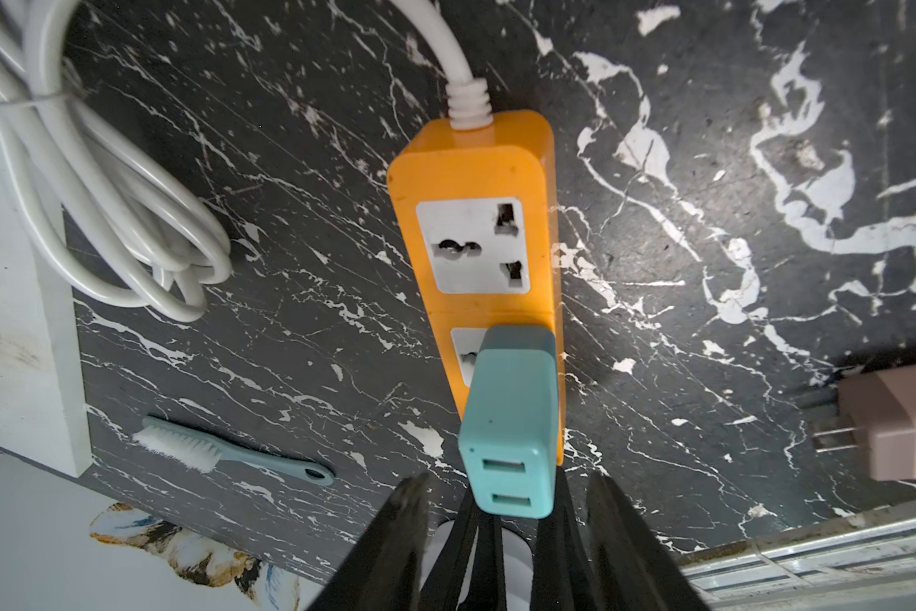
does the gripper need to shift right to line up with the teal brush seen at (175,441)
no
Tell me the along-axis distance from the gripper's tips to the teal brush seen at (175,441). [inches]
~5.8 in
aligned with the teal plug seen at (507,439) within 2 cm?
yes
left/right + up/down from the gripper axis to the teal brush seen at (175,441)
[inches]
left: 10.5 in; down: 5.9 in
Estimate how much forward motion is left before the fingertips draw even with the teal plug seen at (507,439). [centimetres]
~1.0 cm
